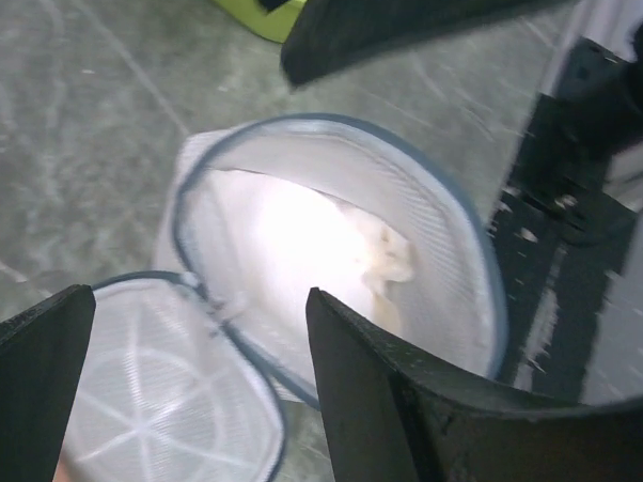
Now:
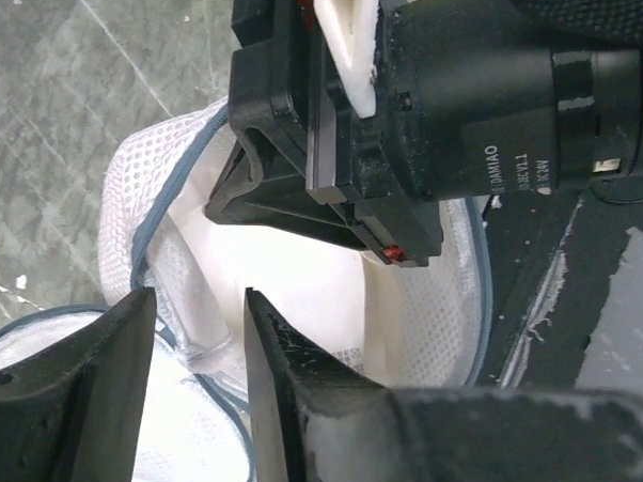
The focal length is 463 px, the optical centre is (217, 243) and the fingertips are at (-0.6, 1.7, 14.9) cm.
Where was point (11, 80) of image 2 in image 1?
[78, 130]
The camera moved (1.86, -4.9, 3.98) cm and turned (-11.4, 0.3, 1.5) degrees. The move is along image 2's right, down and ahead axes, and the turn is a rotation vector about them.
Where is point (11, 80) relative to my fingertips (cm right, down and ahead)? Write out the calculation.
Match in image 1: (78, 130)
Lens distortion: small
Without the rotation = (78, 130) rotated by (11.4, -0.3, -1.5) degrees = (61, 30)
Shift in x = 61 − 11 = 50 px
Pixels from centre = 61 − 217 = -156 px
Depth = (focal length × move right − pixels from centre × move ahead) ÷ shift = (463 × 1.86 − (-156) × 3.98) ÷ 50 = (861.18 − (-620.88)) ÷ 50 = 1482.06 ÷ 50 = 29.6 cm
Right of the camera ≈ -13.4 cm
Down from the camera ≈ -10.5 cm
Offset = (right, down, depth) − fingertips = (-13.4, -10.5, 29.6) − (-0.6, 1.7, 14.9) = (-12.8, -12.2, 14.7) cm
Between the fingers? no
